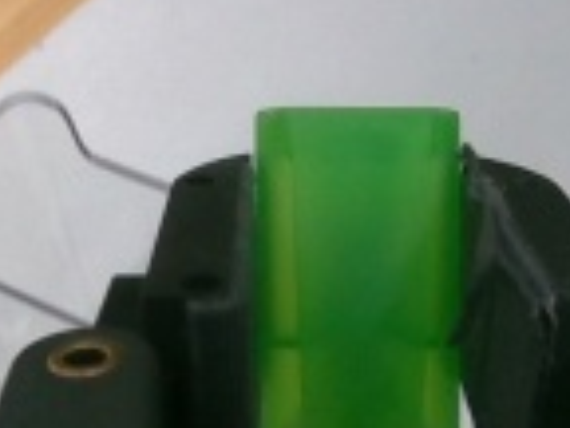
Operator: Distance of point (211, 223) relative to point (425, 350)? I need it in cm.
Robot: 2.6 centimetres
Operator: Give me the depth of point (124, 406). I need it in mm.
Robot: 70 millimetres
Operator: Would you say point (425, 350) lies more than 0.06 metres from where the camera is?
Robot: yes
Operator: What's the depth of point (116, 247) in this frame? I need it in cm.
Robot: 24.4 centimetres
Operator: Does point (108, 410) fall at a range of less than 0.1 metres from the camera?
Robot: yes
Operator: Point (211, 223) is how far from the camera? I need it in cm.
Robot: 9.2 centimetres
